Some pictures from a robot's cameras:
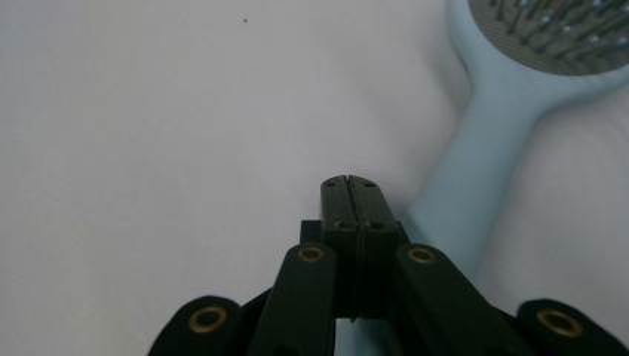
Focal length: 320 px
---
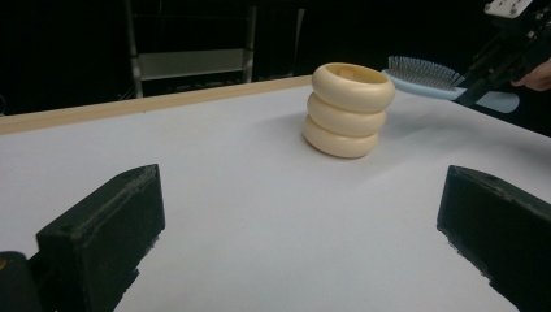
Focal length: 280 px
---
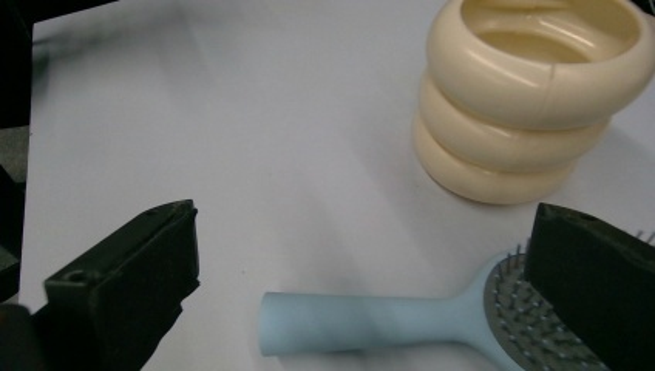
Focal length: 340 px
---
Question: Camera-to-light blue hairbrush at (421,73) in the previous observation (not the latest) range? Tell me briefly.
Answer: Depth: 410 mm.

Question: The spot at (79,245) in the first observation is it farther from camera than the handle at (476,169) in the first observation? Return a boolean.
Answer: True

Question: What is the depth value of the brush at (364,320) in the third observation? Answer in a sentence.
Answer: It's about 166 mm away.

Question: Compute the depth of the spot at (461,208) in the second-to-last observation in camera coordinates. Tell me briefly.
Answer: About 81 mm from the camera.

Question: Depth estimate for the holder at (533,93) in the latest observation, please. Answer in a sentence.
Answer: The holder at (533,93) in the latest observation sits about 143 mm away.

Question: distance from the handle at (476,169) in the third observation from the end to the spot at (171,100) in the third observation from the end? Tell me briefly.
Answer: About 125 mm.

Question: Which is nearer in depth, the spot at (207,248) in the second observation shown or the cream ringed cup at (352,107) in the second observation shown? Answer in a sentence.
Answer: The spot at (207,248) in the second observation shown sits closer.

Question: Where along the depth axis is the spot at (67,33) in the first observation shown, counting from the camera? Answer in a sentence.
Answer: The spot at (67,33) in the first observation shown sits about 162 mm away.

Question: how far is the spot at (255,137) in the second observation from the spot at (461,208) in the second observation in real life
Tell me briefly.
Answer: About 313 mm.

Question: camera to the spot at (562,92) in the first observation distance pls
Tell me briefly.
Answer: 109 mm from the camera.

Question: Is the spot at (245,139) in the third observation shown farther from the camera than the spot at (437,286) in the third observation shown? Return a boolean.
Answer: True

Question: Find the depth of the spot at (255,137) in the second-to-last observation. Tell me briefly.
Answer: About 381 mm from the camera.

